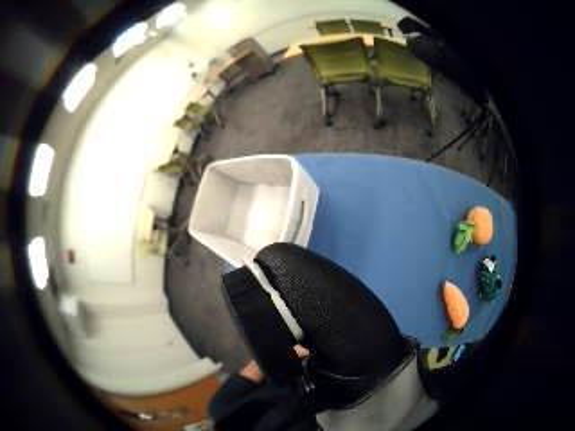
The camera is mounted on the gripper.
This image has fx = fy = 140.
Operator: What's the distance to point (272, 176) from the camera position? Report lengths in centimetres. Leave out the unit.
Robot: 39.5
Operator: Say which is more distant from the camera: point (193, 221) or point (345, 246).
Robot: point (193, 221)
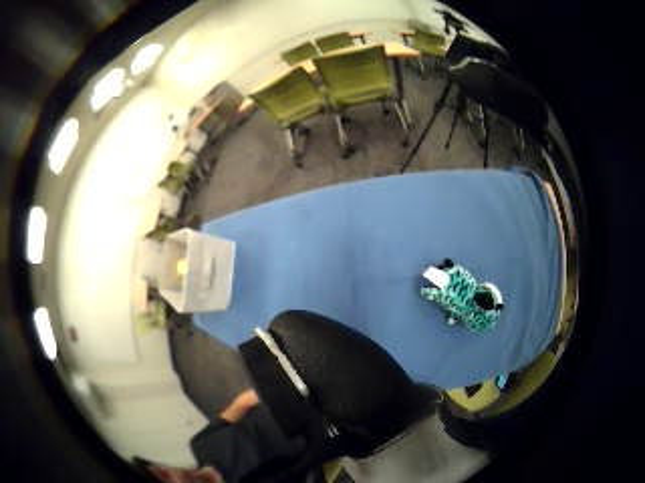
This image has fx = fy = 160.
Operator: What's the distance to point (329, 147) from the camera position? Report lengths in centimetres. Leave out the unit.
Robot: 121.8
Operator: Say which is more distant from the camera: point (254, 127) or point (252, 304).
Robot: point (254, 127)
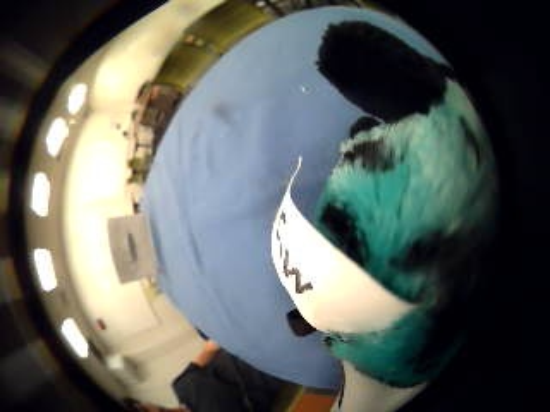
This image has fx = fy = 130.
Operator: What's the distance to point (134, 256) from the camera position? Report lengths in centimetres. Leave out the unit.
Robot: 32.5
